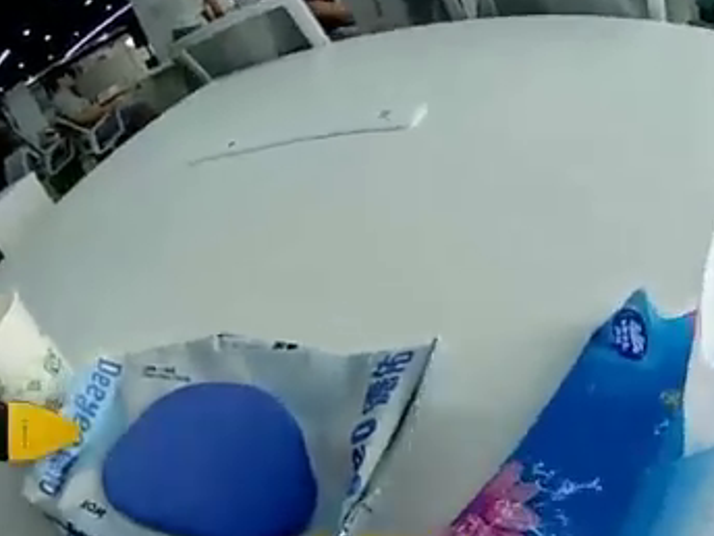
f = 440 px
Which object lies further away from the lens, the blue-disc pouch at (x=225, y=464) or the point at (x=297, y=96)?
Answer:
The point at (x=297, y=96).
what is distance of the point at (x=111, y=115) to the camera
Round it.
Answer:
134 inches.
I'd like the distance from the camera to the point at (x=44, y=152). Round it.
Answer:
133 inches.
